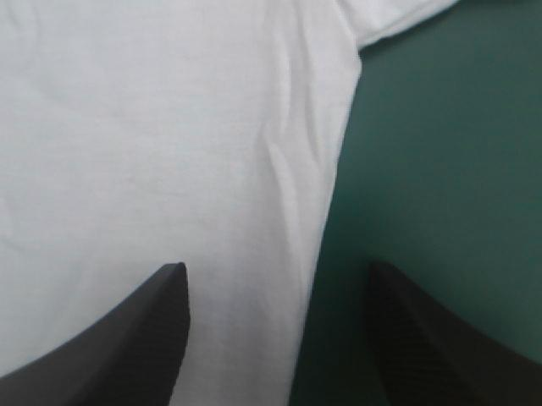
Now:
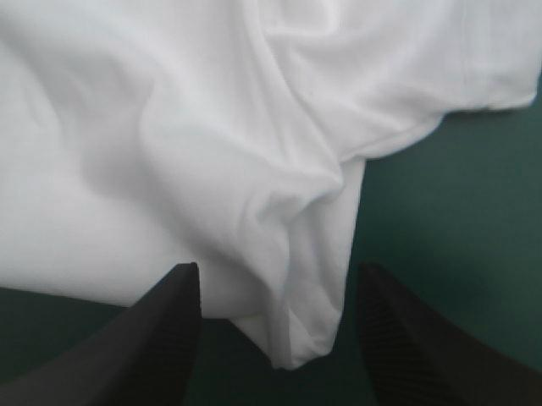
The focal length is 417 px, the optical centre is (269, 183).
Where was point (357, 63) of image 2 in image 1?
out of view
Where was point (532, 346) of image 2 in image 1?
out of view
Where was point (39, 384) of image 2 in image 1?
on the gripper
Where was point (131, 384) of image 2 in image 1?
on the gripper
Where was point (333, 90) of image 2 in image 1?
out of view
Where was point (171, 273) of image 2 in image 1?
on the gripper
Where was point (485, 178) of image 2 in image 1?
out of view
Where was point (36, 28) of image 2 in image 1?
out of view
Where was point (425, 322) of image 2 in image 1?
on the gripper
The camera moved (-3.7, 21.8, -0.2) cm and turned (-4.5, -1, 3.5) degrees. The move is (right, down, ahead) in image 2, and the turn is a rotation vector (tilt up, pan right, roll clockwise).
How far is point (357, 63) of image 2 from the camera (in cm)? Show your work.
In image 1: out of view, so can't triangulate
Depth by eye ≈ 14.0 cm
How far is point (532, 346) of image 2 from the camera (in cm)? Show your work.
In image 1: out of view, so can't triangulate
Depth by eye ≈ 13.8 cm
